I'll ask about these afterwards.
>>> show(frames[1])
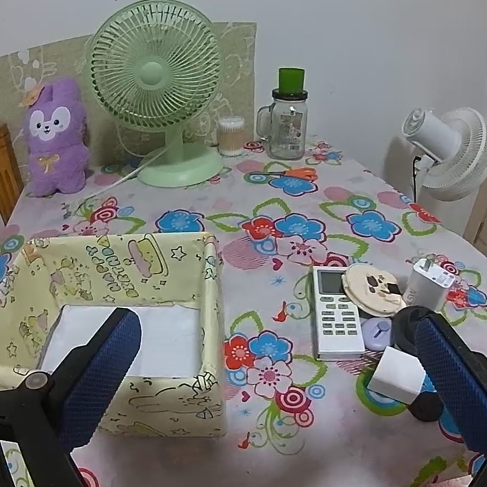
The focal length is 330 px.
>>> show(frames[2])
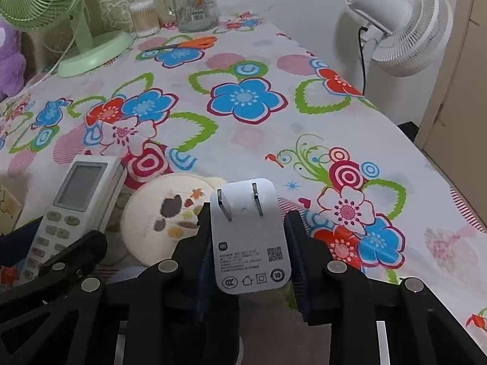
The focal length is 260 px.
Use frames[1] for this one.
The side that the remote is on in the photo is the right.
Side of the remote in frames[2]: left.
